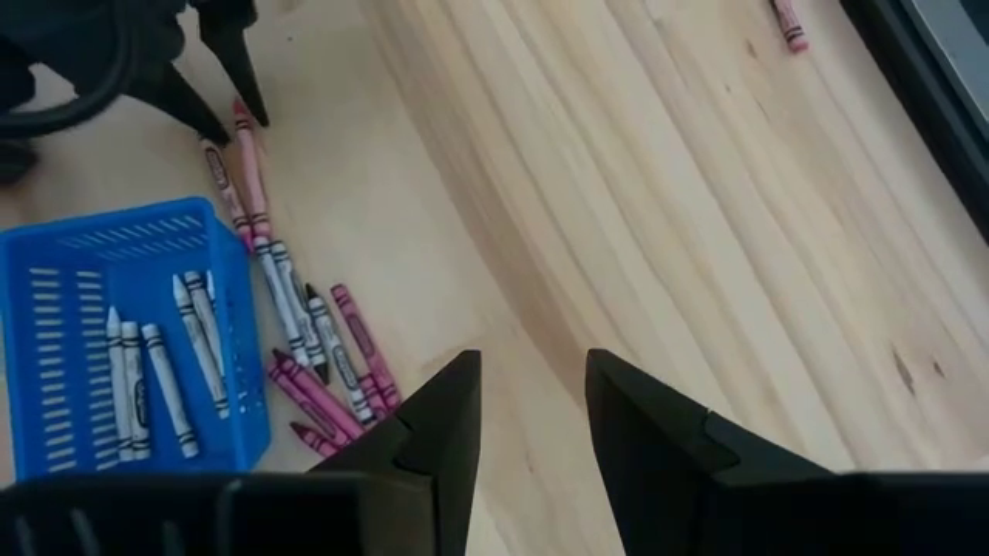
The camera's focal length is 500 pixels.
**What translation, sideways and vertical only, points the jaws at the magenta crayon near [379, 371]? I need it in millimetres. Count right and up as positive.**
(-76, -98)

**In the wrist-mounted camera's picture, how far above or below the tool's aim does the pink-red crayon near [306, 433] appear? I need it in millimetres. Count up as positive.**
-132

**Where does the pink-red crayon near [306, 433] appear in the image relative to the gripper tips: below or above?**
below

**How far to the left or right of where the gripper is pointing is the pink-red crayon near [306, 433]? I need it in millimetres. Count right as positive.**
-119

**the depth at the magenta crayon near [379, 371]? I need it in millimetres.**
296

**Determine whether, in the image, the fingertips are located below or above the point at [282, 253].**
below

